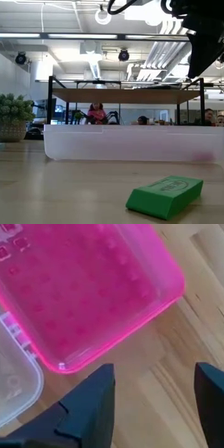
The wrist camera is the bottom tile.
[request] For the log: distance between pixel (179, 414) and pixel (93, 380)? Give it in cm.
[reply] 19.5
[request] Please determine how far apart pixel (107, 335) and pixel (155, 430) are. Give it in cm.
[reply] 9.1
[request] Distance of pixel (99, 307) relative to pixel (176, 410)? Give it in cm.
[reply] 11.2
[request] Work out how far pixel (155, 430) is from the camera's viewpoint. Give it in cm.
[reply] 25.6
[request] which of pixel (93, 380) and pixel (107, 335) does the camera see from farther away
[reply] pixel (107, 335)
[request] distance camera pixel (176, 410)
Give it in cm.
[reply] 26.5
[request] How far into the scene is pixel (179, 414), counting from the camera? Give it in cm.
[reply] 26.5
